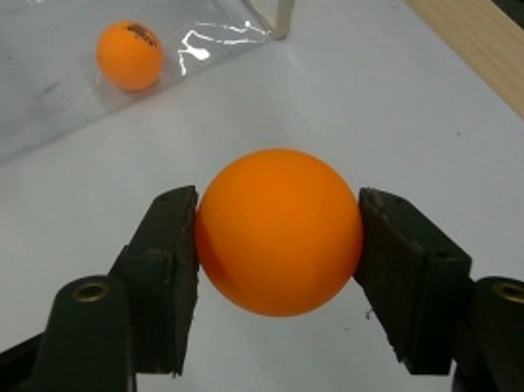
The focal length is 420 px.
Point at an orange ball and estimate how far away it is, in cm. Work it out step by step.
Pixel: (128, 49)
Endpoints: (130, 22), (130, 89)
Size in pixels = 89 − 22 = 67 px
Real size ≈ 3.8 cm
Distance from the camera = focal length × real size / size in pixels = 420 × 3.8 / 67 = 23.8 cm
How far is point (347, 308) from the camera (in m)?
0.23
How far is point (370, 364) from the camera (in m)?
0.22
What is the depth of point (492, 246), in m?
0.25
